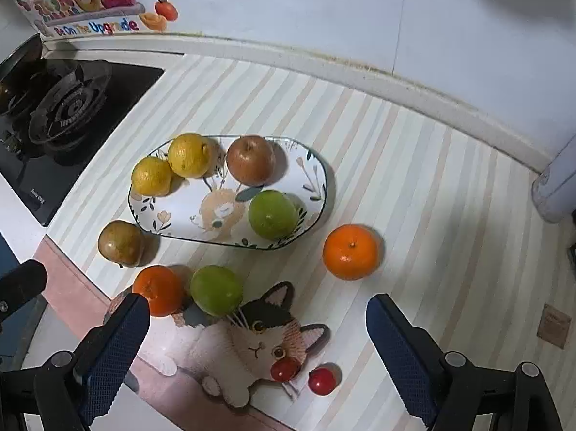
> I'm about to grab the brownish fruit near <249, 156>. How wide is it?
5.9 centimeters
